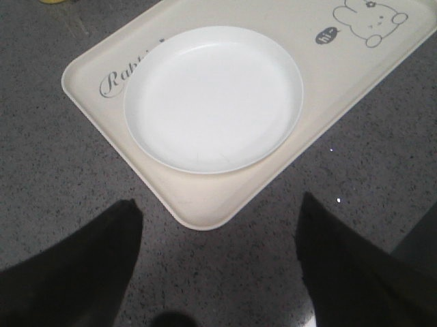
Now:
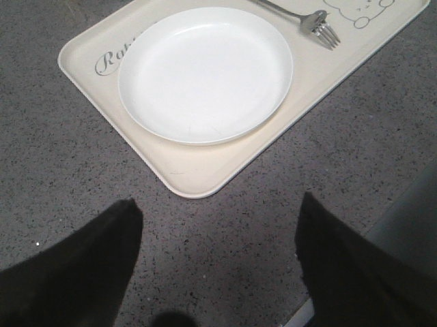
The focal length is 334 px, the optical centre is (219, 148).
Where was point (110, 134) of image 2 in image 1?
[117, 160]
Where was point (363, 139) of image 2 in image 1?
[375, 168]
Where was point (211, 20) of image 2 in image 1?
[217, 38]
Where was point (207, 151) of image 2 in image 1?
[216, 179]
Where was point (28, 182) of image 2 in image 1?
[34, 211]
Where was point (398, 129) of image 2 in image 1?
[411, 156]
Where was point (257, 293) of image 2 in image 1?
out of view
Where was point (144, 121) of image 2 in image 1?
[151, 147]
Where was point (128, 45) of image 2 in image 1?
[133, 64]
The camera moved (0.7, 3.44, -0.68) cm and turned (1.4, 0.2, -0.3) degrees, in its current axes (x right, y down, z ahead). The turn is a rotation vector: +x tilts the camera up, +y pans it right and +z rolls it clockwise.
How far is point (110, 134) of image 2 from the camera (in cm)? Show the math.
Match in image 1: (117, 160)
Lens distortion: small
Corrected for the turn = (117, 160) rotated by (-1.4, -0.2, 0.3) degrees = (116, 168)
Disparity in y = 168 - 134 = 34 px
Pixels from centre = 168 - 148 = 20 px
Depth = (focal length * move down - pixels from centre * move ahead) / disparity = (334 * 3.44 - 20 * (-0.68)) / 34 = (1148.96 - (-13.6)) / 34 = 1162.56 / 34 = 34.2 cm
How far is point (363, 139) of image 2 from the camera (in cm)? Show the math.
Match in image 1: (375, 168)
Lens distortion: small
Corrected for the turn = (375, 168) rotated by (-1.4, -0.2, 0.3) degrees = (374, 177)
Disparity in y = 177 - 139 = 38 px
Pixels from centre = 177 - 148 = 29 px
Depth = (focal length * move down - pixels from centre * move ahead) / disparity = (334 * 3.44 - 29 * (-0.68)) / 38 = (1148.96 - (-19.72)) / 38 = 1168.68 / 38 = 30.8 cm
